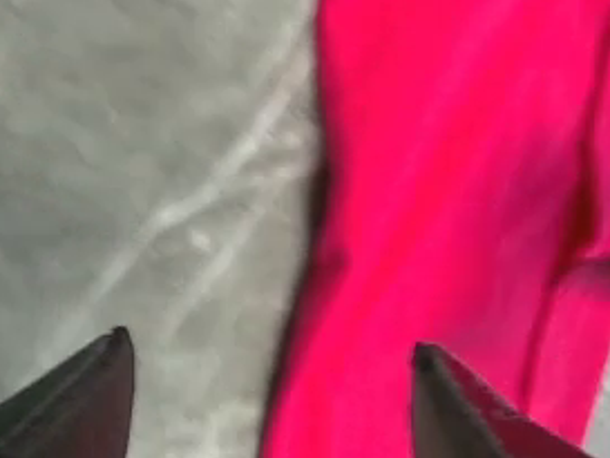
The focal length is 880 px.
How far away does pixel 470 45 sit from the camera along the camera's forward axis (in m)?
0.273

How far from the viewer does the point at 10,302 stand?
0.208 meters

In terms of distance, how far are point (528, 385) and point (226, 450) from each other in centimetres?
20.2

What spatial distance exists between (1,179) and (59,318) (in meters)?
0.043

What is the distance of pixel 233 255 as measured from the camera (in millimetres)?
257

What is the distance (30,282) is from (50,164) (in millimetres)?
30

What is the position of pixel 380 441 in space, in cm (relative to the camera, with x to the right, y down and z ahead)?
(3.0, 8.5, 34.6)

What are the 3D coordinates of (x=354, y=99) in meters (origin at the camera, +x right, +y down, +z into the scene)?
(0.014, -0.037, 0.250)

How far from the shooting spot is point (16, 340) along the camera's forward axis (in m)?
0.214

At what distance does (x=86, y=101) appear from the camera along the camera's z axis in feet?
0.662

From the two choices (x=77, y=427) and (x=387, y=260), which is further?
(x=387, y=260)

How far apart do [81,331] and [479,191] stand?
16.0 cm

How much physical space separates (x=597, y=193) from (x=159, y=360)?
8.97 inches

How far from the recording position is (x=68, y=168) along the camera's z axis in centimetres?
20.6

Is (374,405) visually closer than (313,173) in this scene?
No

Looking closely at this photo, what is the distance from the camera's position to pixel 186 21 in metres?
0.213

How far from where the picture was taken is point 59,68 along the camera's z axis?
0.193 m

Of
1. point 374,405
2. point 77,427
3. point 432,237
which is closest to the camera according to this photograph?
point 77,427

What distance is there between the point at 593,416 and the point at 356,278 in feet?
1.123

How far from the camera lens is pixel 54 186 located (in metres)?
0.205

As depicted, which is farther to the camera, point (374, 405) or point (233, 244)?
point (374, 405)

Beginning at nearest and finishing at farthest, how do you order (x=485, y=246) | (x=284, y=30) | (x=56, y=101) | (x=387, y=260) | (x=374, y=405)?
1. (x=56, y=101)
2. (x=284, y=30)
3. (x=387, y=260)
4. (x=374, y=405)
5. (x=485, y=246)

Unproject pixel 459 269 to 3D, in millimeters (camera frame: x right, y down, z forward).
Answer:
(59, 16, 335)
